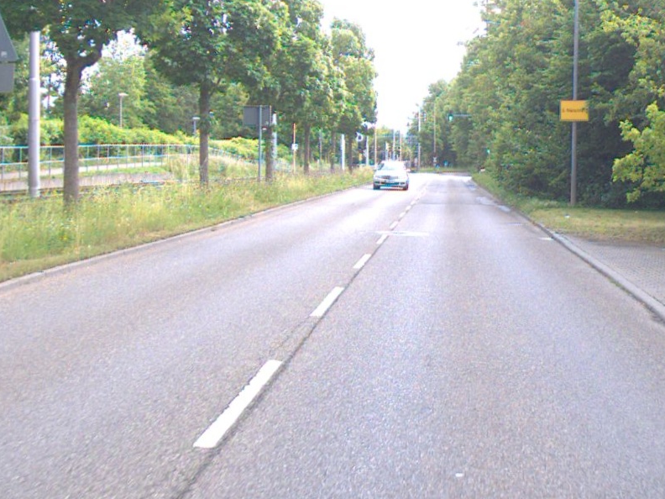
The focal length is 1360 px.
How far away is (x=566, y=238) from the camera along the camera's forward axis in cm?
2643

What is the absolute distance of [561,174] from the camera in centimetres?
4274

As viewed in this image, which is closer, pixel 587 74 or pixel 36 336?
pixel 36 336

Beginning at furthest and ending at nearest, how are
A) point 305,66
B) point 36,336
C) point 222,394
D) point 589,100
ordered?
1. point 305,66
2. point 589,100
3. point 36,336
4. point 222,394

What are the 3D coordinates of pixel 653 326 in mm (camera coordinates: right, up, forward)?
(3157, -732, 13170)

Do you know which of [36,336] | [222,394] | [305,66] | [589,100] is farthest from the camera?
[305,66]

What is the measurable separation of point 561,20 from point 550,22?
4.83 meters

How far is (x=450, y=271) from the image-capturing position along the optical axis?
19.3m

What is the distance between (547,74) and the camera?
140 feet

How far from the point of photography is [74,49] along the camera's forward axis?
22692 mm

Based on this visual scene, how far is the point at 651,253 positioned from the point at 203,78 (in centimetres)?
1613

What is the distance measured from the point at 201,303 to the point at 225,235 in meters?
12.5

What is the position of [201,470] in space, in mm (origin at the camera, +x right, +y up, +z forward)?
(-641, -1038, 6922)

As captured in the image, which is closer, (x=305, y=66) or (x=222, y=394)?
(x=222, y=394)

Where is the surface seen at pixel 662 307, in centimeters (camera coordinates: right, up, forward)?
(360, -61, 1458)

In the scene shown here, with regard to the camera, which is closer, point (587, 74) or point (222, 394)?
point (222, 394)

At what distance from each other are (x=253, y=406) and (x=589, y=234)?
2018 centimetres

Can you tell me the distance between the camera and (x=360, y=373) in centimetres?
1000

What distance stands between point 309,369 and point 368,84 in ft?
217

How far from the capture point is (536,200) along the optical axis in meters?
40.9

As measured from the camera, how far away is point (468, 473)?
22.4 feet

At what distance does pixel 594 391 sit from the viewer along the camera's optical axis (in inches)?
367

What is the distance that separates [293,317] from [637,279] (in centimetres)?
620
